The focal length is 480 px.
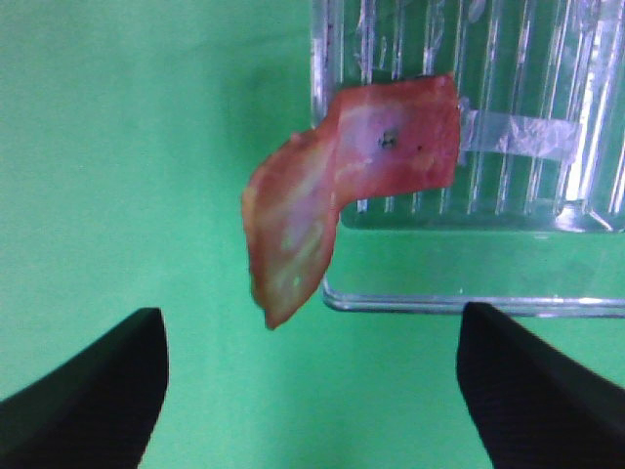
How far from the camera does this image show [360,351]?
8.94 inches

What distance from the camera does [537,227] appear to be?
19.8cm

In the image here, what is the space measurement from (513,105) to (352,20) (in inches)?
2.64

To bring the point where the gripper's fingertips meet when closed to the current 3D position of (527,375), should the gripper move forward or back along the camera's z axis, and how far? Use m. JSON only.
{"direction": "back", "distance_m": 0.032}

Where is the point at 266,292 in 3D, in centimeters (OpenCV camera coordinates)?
(-1.0, 1.9, 11.4)

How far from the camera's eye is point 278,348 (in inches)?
9.01

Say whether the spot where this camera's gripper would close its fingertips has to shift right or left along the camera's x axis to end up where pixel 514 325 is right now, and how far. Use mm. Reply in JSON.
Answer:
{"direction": "right", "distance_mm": 44}

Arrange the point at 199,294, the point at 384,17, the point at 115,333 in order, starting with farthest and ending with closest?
the point at 199,294
the point at 384,17
the point at 115,333

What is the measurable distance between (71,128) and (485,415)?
178 millimetres

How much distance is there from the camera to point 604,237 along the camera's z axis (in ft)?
0.655

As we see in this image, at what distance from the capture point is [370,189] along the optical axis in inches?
7.42

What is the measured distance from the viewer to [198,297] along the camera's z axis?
8.68 inches

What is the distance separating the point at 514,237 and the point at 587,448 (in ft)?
0.460

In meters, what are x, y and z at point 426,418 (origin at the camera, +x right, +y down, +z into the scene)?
(0.057, 0.101, 0.240)

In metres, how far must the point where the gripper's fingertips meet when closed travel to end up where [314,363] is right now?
0.118

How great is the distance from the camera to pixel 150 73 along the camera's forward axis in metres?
0.185

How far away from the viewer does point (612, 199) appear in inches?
7.56

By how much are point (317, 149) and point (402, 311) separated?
0.068 meters

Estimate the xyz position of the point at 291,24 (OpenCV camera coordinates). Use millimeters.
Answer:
(-7, -68, 175)

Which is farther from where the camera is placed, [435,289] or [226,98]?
[435,289]

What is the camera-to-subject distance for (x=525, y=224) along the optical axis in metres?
0.198

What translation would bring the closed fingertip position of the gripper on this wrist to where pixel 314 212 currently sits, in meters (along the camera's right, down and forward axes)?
(0.001, -0.032, 0.008)

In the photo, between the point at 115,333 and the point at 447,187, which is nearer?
the point at 115,333

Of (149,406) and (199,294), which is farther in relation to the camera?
(199,294)

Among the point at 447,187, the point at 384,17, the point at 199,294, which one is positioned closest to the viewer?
the point at 384,17

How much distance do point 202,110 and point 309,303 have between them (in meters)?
0.096
